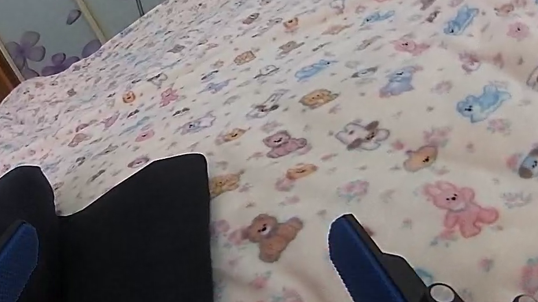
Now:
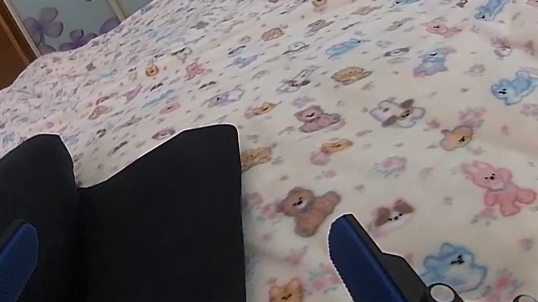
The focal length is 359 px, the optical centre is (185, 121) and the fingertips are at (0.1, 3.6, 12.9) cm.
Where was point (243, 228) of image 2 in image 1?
[210, 254]
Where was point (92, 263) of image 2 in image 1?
[69, 290]
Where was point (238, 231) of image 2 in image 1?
[207, 257]
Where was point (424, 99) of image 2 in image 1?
[390, 120]
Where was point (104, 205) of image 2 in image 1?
[83, 233]
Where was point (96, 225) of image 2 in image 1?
[75, 253]
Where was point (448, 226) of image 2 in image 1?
[407, 249]
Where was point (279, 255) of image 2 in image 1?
[244, 280]
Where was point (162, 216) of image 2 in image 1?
[133, 245]
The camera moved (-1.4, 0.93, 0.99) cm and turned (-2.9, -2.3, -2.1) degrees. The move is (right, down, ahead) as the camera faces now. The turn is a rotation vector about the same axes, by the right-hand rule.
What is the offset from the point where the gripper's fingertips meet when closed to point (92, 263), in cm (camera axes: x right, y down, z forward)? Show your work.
Same point in image 1: (69, 290)
Lens distortion: too large to triangulate
Depth by eye ~ 22.4 cm
Right of the camera ~ -6.3 cm
Down from the camera ~ 9.6 cm
Offset = (right, down, depth) - fingertips = (-6.3, 9.6, 22.4) - (0.1, 3.6, 12.9) = (-6.4, 6.0, 9.5) cm
Would the fingertips close on that exact spot? no
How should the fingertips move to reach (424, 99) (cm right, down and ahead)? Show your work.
Same point in image 1: (390, 120)
Lens distortion: too large to triangulate
Depth by eye ~ 22.5 cm
Right of the camera ~ 17.9 cm
Down from the camera ~ -1.6 cm
Offset = (right, down, depth) - fingertips = (17.9, -1.6, 22.5) - (0.1, 3.6, 12.9) = (17.8, -5.2, 9.6) cm
Would the fingertips close on that exact spot? no
